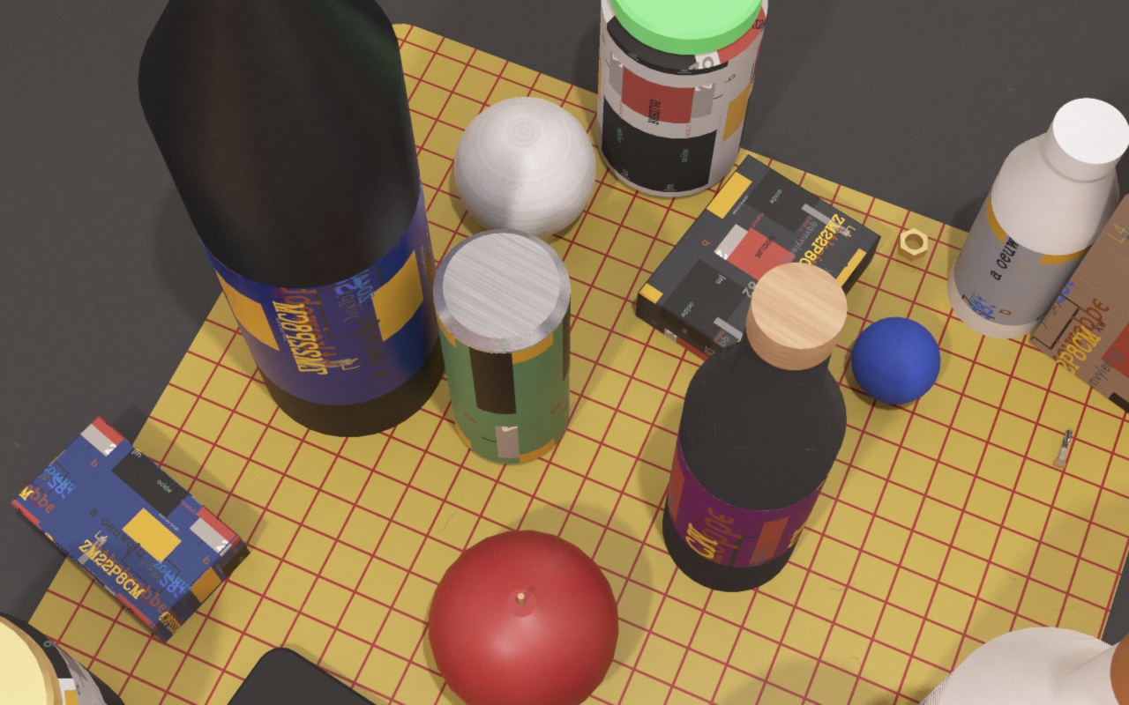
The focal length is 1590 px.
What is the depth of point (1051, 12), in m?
0.825
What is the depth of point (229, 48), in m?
0.485
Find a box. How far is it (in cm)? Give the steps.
Pixel: (743, 251)
Opposite edges: (693, 354), (818, 197)
Apparent size = √((818 - 693)² + (354 - 197)²) = 201 px
Actual size ≈ 9.5 cm
Depth = focal length · actual size / apparent size = 1590 · 9.5 / 201 = 75.1 cm
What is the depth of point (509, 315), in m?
0.604
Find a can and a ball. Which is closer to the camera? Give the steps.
Can: pixel (505, 343), depth ≈ 60.2 cm
Ball: pixel (895, 360), depth ≈ 70.2 cm
Compare the depths: 60.2 < 70.2
Answer: can
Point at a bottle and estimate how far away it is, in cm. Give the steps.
Pixel: (1039, 221)
Opposite edges: (992, 185), (1089, 248)
Apparent size = √((1089 - 992)² + (248 - 185)²) = 116 px
Actual size ≈ 4.8 cm
Depth = focal length · actual size / apparent size = 1590 · 4.8 / 116 = 65.8 cm
